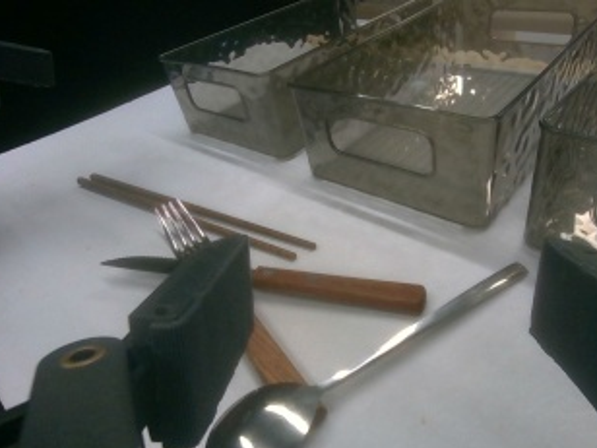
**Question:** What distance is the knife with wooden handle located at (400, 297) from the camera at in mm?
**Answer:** Estimated at 218 mm.

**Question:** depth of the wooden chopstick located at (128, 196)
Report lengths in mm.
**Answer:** Maybe 348 mm.

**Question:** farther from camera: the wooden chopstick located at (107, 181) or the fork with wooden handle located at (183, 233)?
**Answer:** Probably the wooden chopstick.

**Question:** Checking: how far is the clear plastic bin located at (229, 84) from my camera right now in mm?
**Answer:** Close to 345 mm.

